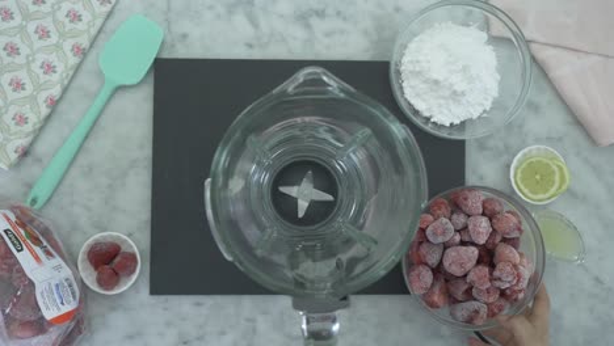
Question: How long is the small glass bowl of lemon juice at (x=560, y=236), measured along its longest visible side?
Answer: Maybe 0.084 m.

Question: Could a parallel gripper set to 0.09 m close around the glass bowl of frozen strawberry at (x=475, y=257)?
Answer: nope

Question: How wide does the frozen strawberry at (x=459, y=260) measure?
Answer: Maybe 0.034 m.

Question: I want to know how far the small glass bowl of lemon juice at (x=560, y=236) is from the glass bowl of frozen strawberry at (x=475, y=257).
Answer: Estimated: 0.157 m.

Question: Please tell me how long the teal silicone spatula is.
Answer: It's 0.276 m long.

